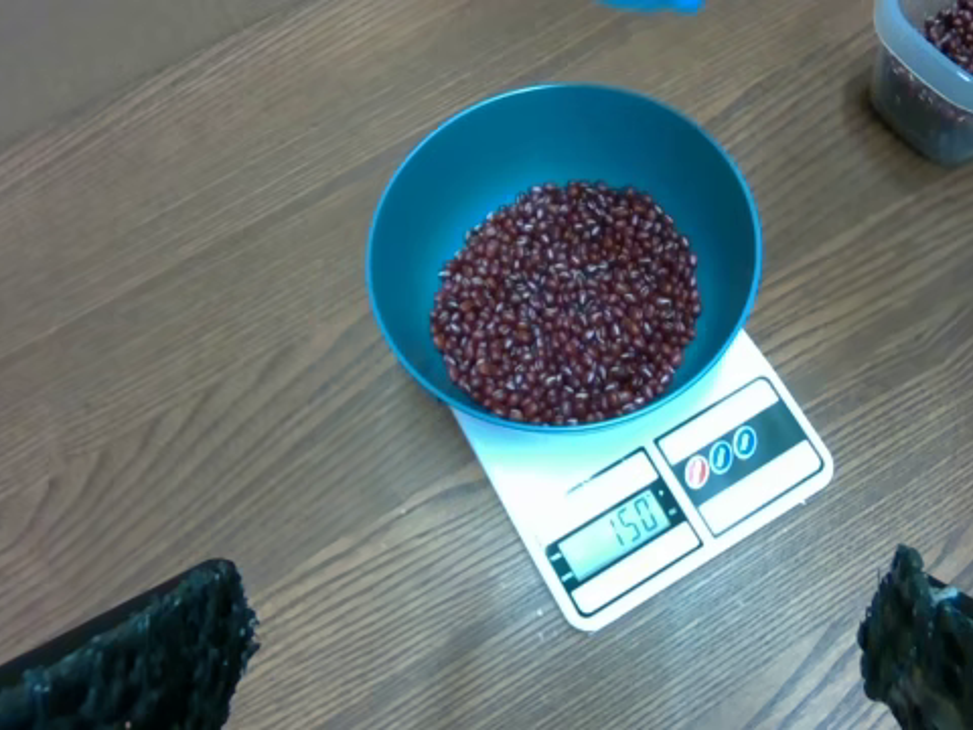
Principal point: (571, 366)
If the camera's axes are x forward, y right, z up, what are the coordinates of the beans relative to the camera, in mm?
321, -1, 31
